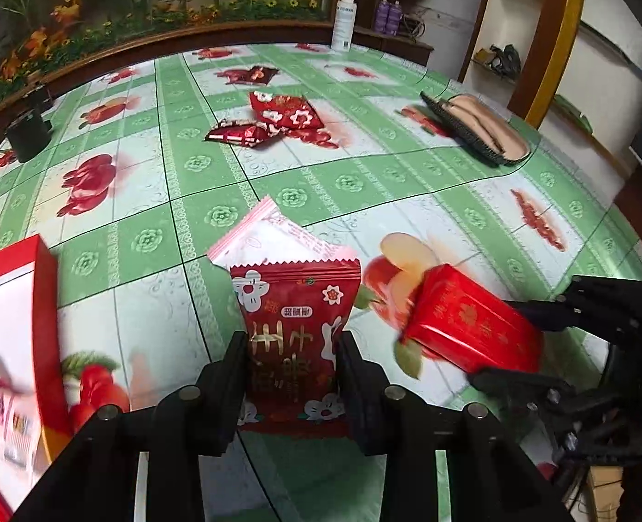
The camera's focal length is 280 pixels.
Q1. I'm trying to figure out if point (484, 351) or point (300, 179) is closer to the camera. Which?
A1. Point (484, 351)

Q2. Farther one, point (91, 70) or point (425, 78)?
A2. Point (91, 70)

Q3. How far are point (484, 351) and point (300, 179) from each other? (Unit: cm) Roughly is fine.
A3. 17 cm

